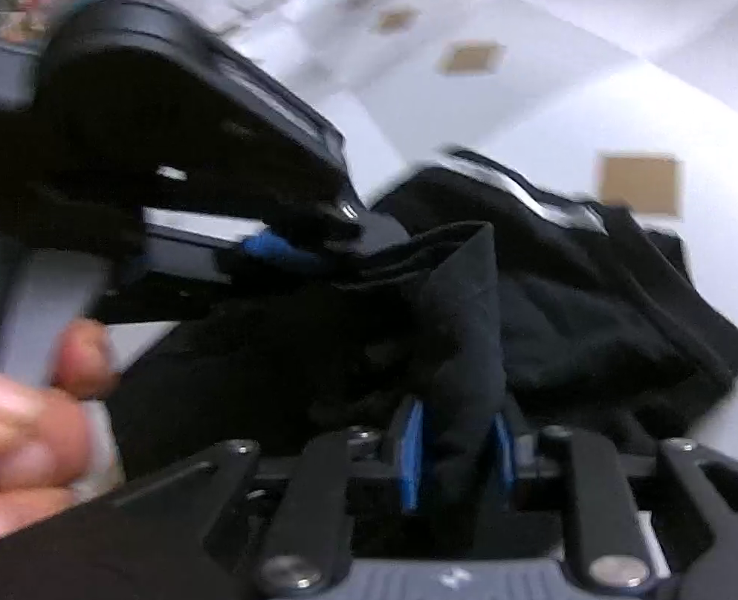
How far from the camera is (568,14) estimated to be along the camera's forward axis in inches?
14.36

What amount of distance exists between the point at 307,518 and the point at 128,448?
24.2cm

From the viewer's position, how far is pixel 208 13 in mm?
1453

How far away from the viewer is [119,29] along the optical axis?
0.310 ft

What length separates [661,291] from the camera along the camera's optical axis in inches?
7.57

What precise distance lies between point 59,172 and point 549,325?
0.572 feet

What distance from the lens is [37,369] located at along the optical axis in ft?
0.39

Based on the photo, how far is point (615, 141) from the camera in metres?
0.27

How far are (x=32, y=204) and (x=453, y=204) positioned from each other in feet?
0.60

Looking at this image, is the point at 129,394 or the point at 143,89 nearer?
the point at 143,89

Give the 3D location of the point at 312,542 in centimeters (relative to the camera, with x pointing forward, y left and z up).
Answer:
(6.4, 0.8, -3.0)

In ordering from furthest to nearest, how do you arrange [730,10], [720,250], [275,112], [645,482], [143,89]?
[730,10]
[720,250]
[275,112]
[143,89]
[645,482]

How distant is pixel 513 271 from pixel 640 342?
68mm

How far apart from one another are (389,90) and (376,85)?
0.067ft

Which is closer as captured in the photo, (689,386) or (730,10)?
(689,386)

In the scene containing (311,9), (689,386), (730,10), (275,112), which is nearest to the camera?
(275,112)

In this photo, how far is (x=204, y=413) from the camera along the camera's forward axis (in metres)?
0.26

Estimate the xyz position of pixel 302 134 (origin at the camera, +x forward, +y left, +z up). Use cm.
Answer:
(13.3, 1.7, 4.1)

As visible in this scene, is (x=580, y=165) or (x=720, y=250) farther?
(x=580, y=165)

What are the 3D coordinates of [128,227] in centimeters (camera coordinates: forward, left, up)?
(13.3, 6.3, 1.8)

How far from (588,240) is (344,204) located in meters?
0.12

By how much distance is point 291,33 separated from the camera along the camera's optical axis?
691 millimetres

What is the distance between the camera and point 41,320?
0.398 ft
